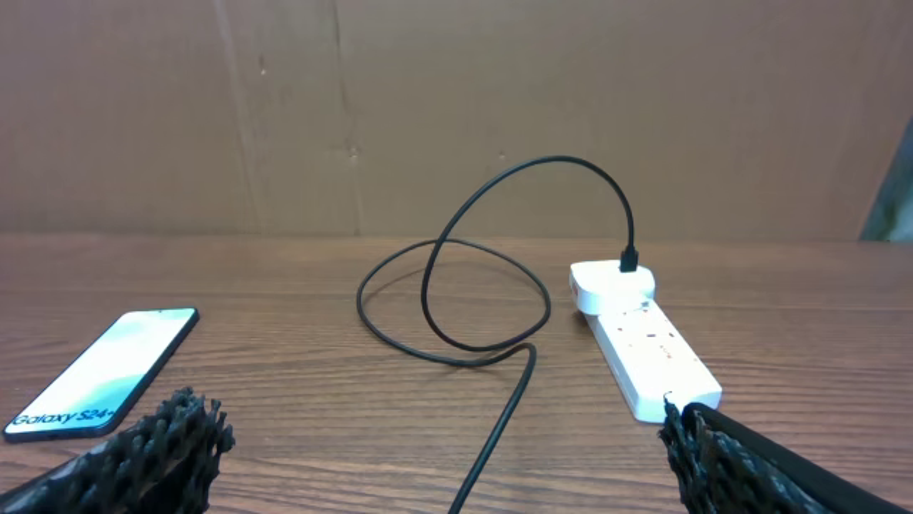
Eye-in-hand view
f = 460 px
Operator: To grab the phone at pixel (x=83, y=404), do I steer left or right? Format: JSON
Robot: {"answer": "left"}
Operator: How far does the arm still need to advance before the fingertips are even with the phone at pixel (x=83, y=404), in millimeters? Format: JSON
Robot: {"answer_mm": 195}
